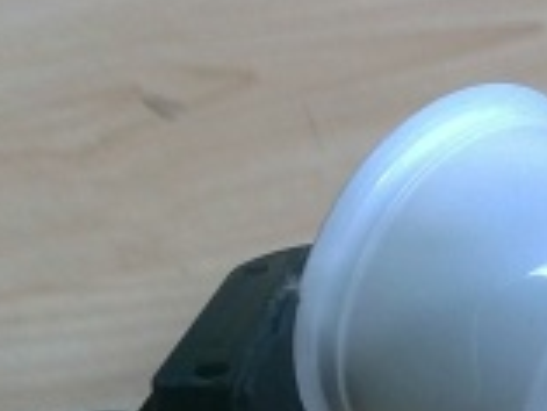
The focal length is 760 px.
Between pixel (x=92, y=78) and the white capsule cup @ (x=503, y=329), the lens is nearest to the white capsule cup @ (x=503, y=329).
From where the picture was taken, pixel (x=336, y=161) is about 16.3 cm away.
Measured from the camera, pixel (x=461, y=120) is 9.1 cm away.
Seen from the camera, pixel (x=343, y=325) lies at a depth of 8.7 cm.
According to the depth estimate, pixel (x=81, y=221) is 16.2 cm from the camera.
